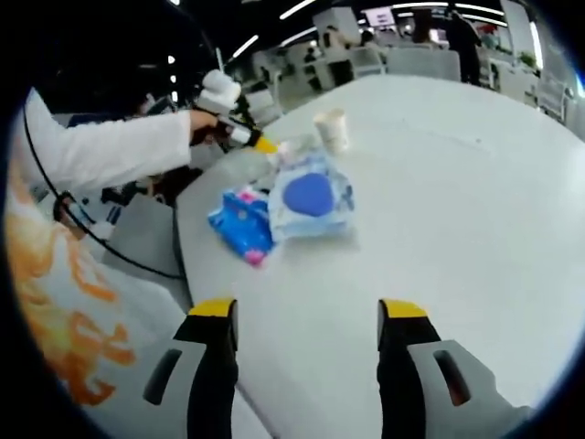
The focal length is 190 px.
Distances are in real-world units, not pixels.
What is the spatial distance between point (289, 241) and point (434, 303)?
0.209 metres

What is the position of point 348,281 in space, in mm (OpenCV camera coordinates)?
(53, 76, 208)

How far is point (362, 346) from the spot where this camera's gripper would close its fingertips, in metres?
0.093

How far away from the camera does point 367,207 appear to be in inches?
10.53

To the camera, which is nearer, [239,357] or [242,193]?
[239,357]

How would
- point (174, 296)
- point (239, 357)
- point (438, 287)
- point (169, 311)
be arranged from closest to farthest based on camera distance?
point (438, 287), point (239, 357), point (169, 311), point (174, 296)

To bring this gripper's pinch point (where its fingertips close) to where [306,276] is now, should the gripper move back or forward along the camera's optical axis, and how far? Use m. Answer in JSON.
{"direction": "forward", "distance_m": 0.105}

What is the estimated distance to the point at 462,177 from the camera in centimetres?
22.7

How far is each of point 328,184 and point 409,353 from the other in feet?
0.930

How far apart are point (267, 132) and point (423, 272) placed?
2.165 feet

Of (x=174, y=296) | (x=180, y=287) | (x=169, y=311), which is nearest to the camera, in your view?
(x=169, y=311)

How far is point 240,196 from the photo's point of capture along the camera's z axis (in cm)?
33.0

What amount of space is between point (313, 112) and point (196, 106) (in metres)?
0.448

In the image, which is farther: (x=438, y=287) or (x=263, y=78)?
(x=263, y=78)

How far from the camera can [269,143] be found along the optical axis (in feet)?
1.124

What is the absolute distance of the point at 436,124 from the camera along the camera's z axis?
0.338 metres

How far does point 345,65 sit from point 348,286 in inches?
136.55

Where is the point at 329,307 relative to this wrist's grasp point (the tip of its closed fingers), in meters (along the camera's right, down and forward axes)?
(0.019, 0.048, 0.067)

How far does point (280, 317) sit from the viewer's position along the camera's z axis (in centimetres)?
20.6

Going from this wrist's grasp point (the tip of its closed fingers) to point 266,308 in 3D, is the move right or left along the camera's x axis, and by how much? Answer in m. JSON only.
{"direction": "left", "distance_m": 0.056}

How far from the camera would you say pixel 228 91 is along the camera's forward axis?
26.4cm

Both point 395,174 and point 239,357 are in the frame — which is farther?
point 395,174

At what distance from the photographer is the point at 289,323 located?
0.198 meters

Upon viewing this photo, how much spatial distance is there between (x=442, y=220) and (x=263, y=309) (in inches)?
10.10

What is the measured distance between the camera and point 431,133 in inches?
12.77

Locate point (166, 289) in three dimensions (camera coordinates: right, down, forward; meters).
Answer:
(-0.225, 0.125, 0.247)

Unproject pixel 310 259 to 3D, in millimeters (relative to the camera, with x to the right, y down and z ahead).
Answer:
(11, 58, 247)
